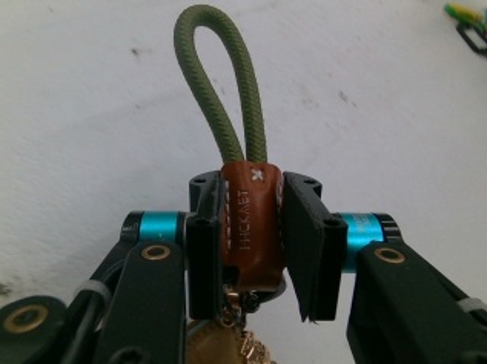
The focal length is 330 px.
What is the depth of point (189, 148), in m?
0.182
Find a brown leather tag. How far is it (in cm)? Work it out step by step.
Pixel: (249, 237)
Endpoints: (249, 161), (254, 288)
Span in pixels = √((254 − 249)² + (288 − 161)²) = 127 px
True span ≈ 3.6 cm
Distance from the camera = focal length × true span ÷ span in pixels = 330 × 3.6 ÷ 127 = 9.4 cm
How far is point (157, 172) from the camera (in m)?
0.170
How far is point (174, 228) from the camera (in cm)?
8.2
